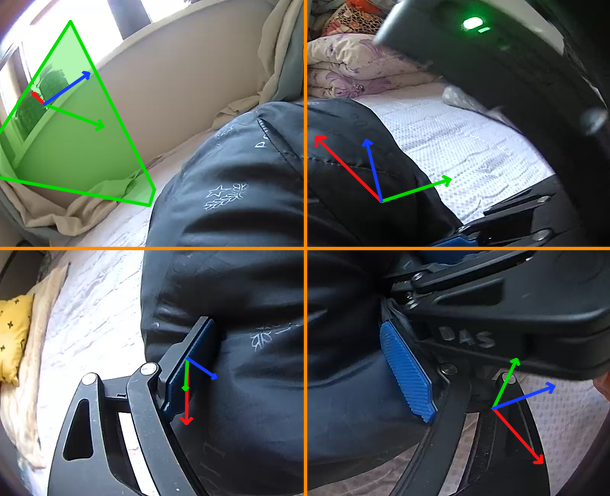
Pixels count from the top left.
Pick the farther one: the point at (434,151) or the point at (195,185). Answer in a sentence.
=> Comparing how far the point at (434,151) and the point at (195,185) are from the camera, the farther is the point at (434,151).
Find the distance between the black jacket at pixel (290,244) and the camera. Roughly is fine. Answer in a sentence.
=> In this image, the depth of the black jacket at pixel (290,244) is roughly 11 centimetres.
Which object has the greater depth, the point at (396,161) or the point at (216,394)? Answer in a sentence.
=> Between the point at (216,394) and the point at (396,161), the one that lies farther from the camera is the point at (396,161).
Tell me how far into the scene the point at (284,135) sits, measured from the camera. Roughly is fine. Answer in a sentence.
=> The distance between the lens and the point at (284,135) is 14 centimetres.
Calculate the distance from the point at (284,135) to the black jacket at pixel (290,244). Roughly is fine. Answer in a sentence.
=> The distance separating the point at (284,135) and the black jacket at pixel (290,244) is roughly 8 centimetres.
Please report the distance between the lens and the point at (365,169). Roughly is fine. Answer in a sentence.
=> The depth of the point at (365,169) is 12 centimetres.
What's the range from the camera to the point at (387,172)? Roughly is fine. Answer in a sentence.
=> The depth of the point at (387,172) is 13 centimetres.
